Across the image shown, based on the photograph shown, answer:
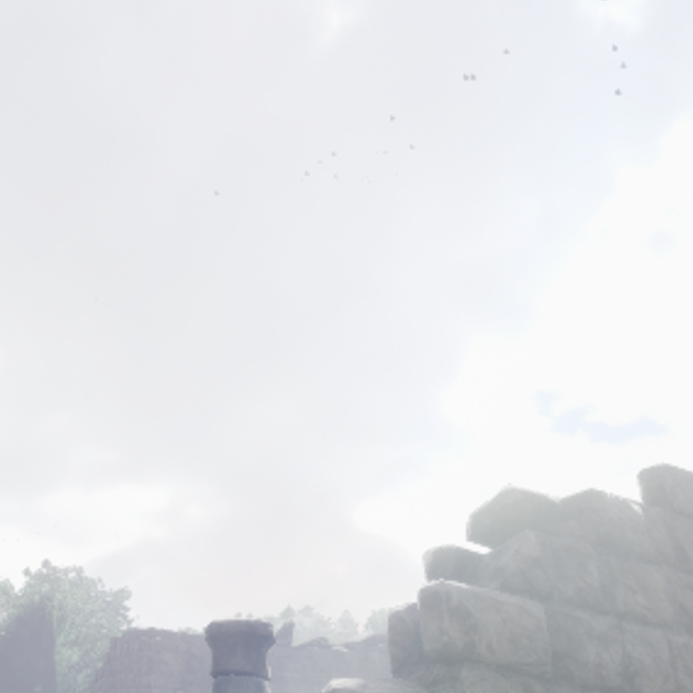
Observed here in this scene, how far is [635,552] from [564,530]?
0.58 meters

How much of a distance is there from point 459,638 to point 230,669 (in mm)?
3044

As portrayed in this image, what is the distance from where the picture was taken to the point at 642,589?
4969 mm

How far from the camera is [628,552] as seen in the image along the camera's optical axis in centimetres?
507

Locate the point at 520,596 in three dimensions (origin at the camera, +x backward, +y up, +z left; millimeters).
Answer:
(-4334, -1369, -890)

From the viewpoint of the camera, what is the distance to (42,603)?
35.0m

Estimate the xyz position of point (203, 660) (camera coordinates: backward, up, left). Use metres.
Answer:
(-23.36, -10.01, 4.51)

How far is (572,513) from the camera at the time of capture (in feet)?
16.9

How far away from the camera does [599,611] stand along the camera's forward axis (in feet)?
15.2

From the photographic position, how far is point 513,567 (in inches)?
174

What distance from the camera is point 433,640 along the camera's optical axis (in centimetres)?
389

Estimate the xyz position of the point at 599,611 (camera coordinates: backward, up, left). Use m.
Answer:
(-4.65, -1.53, -1.37)

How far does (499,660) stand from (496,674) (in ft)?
0.24

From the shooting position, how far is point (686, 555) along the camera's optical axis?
540 cm

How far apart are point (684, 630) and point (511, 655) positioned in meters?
1.53

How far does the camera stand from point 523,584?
14.4 ft
